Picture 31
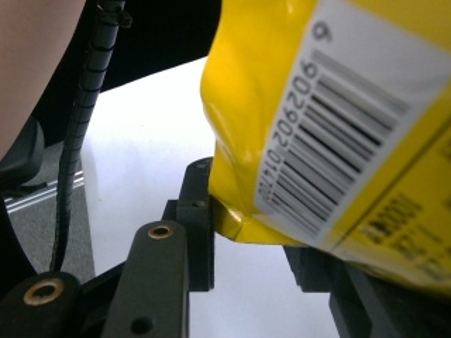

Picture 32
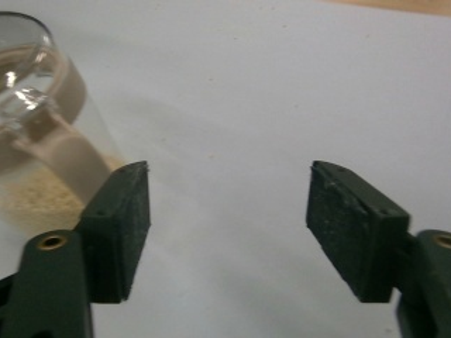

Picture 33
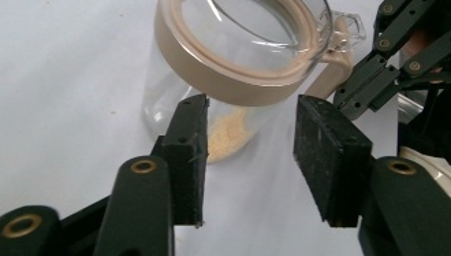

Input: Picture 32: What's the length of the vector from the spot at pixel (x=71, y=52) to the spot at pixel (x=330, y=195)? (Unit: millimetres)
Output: ~356 mm.
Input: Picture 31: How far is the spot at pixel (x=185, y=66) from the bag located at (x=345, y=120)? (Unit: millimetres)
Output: ~369 mm.
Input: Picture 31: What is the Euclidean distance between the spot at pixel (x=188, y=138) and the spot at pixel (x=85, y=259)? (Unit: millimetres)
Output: ~889 mm.
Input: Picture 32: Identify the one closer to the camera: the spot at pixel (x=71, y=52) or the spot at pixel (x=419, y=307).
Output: The spot at pixel (x=419, y=307).
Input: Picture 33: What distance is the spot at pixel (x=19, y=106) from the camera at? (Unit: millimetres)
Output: ~173 mm.
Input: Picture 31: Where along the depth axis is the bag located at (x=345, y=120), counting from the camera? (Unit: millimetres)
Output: ~46 mm.
